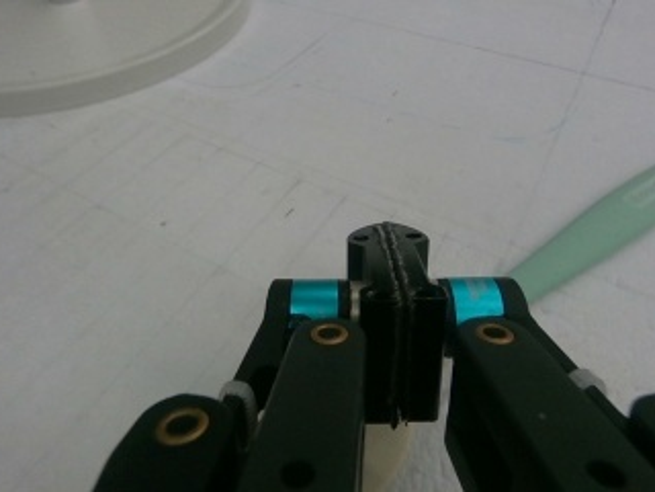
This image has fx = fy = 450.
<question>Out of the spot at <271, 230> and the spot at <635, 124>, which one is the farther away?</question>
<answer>The spot at <635, 124></answer>
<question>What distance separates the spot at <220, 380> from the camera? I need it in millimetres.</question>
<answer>Around 123 mm</answer>
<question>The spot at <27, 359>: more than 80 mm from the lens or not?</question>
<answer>Yep</answer>
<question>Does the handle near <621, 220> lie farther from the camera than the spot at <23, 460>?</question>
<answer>Yep</answer>
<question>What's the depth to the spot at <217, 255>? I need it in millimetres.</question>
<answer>Around 152 mm</answer>
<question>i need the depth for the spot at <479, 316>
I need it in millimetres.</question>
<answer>Around 80 mm</answer>
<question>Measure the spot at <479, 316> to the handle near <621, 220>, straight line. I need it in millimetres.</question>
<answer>Around 104 mm</answer>
